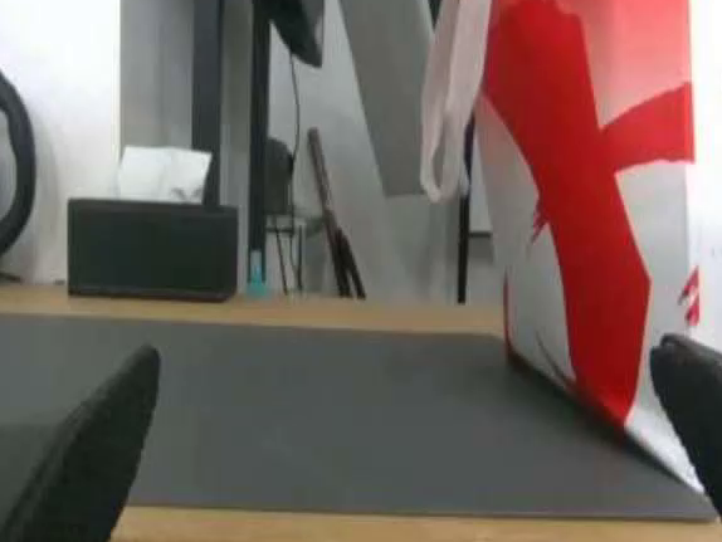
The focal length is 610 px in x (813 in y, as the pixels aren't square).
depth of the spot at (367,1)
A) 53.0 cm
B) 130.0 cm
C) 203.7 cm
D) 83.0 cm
C)
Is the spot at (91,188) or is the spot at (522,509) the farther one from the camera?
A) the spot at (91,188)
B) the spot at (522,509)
A)
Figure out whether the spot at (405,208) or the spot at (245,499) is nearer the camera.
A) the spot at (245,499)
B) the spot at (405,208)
A)
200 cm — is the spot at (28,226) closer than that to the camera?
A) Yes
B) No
A)
